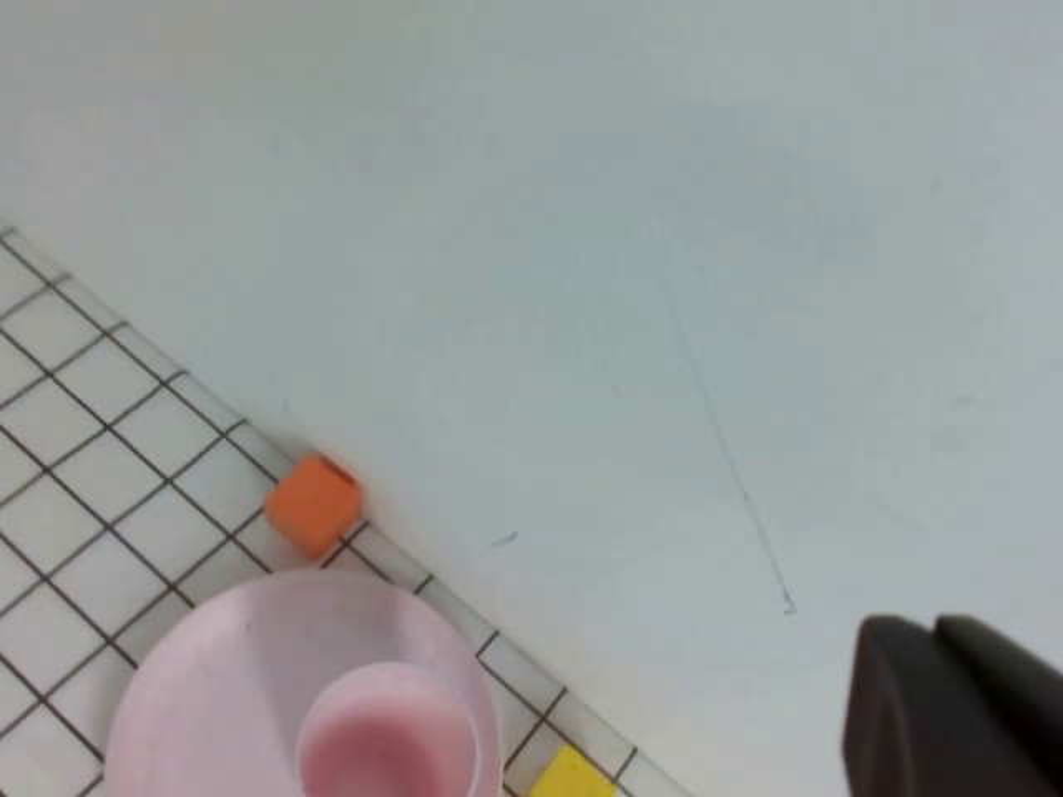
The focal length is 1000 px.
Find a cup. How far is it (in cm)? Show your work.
Position in the image: (384, 738)
Edges: (301, 730), (474, 730)
Apparent span = 474 − 301 = 173 px
Real span ≈ 8.8 cm
Depth = focal length × real span ÷ apparent span = 1000 × 8.8 ÷ 173 = 50.9 cm
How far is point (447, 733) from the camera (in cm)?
52.2
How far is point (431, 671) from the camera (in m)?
0.54
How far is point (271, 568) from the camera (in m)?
0.56
